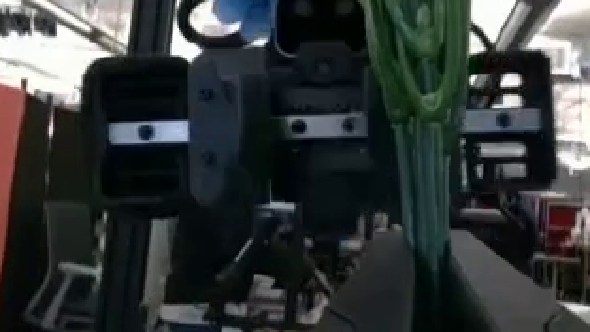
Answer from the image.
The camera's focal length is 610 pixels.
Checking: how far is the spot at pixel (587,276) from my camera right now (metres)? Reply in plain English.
The spot at pixel (587,276) sits 5.02 m from the camera.
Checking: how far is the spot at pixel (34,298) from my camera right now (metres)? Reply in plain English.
The spot at pixel (34,298) sits 3.57 m from the camera.
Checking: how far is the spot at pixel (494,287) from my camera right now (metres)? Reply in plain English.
The spot at pixel (494,287) sits 0.08 m from the camera.
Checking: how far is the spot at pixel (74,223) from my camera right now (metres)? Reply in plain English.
The spot at pixel (74,223) sits 3.83 m from the camera.
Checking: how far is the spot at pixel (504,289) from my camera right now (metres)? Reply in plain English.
The spot at pixel (504,289) sits 0.08 m from the camera.
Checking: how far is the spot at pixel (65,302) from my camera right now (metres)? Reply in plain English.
The spot at pixel (65,302) sits 3.54 m from the camera.
